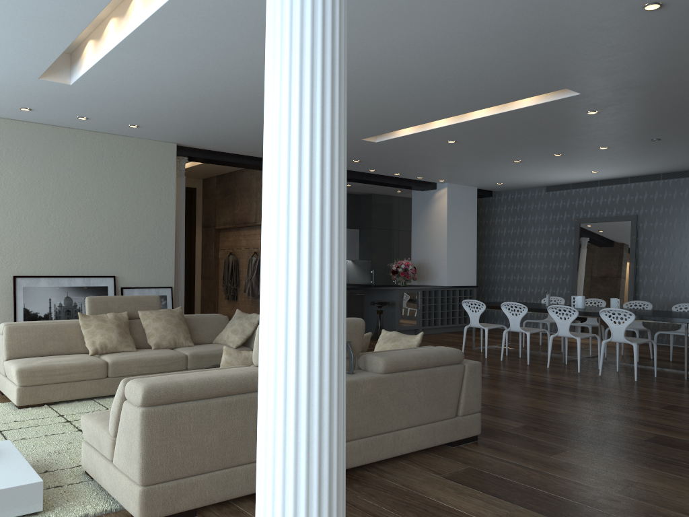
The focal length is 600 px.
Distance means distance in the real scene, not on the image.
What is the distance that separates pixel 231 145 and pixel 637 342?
588cm

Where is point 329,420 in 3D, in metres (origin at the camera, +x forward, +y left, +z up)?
(1.13, 0.03, -0.31)

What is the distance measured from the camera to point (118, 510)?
3.09m

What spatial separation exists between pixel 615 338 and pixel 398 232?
24.6 feet

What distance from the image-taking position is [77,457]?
390 cm

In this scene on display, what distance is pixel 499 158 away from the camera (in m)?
9.25

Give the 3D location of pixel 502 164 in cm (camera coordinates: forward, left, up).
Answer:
(977, -258, 154)

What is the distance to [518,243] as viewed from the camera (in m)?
12.7

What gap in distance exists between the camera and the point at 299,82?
112 centimetres

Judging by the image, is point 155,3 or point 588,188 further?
point 588,188

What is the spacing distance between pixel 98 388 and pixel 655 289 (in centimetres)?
922

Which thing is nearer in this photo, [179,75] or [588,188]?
[179,75]

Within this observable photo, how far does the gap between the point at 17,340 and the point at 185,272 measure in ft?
19.6

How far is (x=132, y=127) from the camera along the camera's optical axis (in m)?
7.41

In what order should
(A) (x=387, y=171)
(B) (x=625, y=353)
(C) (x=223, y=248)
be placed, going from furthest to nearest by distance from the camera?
(C) (x=223, y=248), (A) (x=387, y=171), (B) (x=625, y=353)

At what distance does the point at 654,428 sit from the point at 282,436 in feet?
15.4

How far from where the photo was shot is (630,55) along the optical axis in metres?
4.77

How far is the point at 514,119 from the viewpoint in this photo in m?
6.84

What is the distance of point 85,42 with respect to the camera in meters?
5.34

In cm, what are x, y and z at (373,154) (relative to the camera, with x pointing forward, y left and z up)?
(903, -43, 157)

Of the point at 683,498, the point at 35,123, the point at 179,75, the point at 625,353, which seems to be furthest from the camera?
the point at 625,353

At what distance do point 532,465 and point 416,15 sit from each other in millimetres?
3095

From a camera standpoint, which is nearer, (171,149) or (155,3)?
(155,3)
